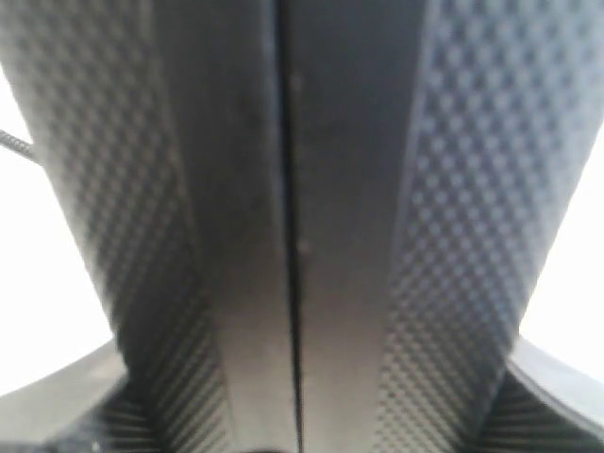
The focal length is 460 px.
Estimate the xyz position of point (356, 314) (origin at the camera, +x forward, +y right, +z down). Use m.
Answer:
(0.065, 0.008, 0.015)

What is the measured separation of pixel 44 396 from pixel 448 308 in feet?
0.19

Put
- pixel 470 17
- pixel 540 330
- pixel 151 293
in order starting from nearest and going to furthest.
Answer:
pixel 470 17 → pixel 151 293 → pixel 540 330

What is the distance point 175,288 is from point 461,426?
0.179ft

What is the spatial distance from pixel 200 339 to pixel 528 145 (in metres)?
0.05

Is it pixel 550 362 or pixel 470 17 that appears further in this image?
pixel 550 362

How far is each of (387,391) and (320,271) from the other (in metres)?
0.03

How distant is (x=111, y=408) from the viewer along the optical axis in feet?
0.21

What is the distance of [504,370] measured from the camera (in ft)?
0.24

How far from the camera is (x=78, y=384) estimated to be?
6.9 centimetres

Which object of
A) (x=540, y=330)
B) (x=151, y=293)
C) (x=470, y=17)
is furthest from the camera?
(x=540, y=330)

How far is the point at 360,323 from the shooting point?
66 mm

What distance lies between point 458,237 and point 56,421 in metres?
0.05

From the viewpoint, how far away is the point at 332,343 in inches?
2.69

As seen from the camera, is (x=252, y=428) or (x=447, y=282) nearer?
(x=447, y=282)

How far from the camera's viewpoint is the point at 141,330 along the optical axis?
69 mm

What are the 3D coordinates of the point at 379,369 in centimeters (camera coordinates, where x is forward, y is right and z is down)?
(7.1, 1.2, 2.5)

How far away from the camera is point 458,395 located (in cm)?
7.6

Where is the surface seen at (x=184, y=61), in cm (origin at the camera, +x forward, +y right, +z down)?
(4.6, -1.2, -1.4)

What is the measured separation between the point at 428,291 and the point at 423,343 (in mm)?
10

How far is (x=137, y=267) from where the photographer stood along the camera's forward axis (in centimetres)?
6.2

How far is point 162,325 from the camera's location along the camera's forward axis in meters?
0.07
